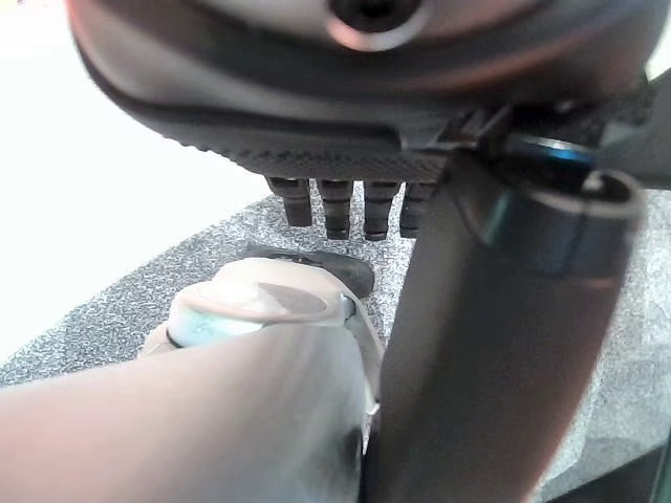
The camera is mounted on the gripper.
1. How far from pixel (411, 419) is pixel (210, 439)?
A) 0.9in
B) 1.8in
B
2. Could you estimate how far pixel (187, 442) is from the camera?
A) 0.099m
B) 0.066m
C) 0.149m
B
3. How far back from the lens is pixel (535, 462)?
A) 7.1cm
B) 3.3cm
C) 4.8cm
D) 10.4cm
A
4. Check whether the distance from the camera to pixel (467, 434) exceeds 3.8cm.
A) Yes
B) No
A
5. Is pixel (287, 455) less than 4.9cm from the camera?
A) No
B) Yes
A
